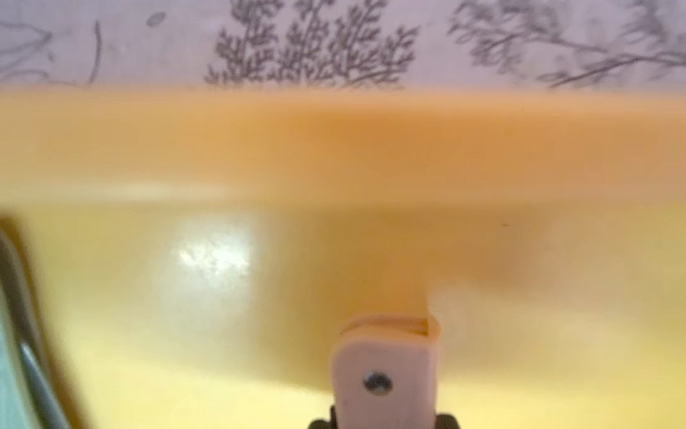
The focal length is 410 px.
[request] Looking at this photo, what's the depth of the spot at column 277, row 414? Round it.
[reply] 11 cm.
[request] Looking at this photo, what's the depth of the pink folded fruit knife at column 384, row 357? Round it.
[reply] 8 cm.
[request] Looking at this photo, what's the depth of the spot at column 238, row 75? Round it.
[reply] 8 cm.
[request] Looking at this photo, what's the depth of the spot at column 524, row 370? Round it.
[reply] 11 cm.
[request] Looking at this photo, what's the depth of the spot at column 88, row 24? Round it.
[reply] 8 cm.
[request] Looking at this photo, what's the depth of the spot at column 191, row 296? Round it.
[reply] 10 cm.
